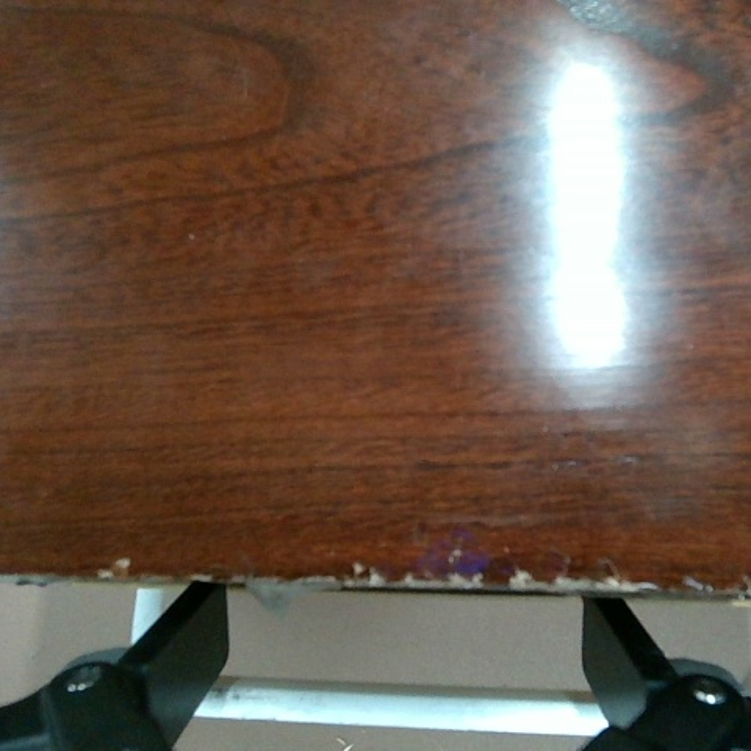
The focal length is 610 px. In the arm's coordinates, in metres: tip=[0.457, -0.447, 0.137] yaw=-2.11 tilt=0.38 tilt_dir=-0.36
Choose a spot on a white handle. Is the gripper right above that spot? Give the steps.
White handle: pixel (407, 704)
Spot straight below the gripper: (445, 587)
Gap right in the picture ≈ 0.001 m
Gap up in the picture ≈ -0.023 m
Picture right, in the arm's axes = (cos(yaw), sin(yaw)) = (cos(-2.11), sin(-2.11)) = (-0.513, -0.858)
Picture up, in the arm's axes = (-sin(yaw), cos(yaw)) = (0.858, -0.513)
Move = gap right * picture right + gap up * picture up = 0.001 * (-0.513, -0.858) + (-0.023) * (0.858, -0.513) = (-0.020, 0.011) m
Target = tip + move = (0.457, -0.447) + (-0.020, 0.011) = (0.437, -0.436) m
Length of the move = sqrt((-0.020)^2 + 0.011^2) = 0.023 m
Lined up (within 0.02 m)? 0.023 >= 0.02, so no
